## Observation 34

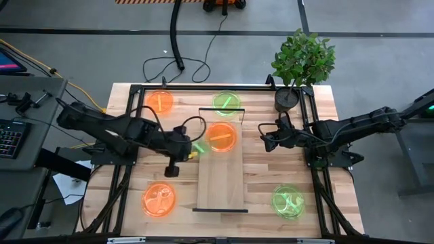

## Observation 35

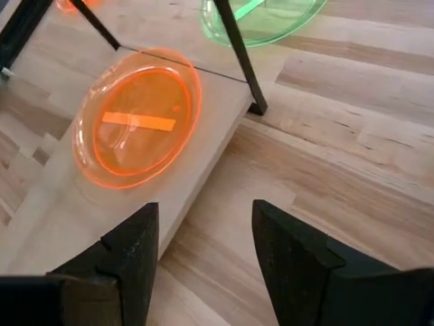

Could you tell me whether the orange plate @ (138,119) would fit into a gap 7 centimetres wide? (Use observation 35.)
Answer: no
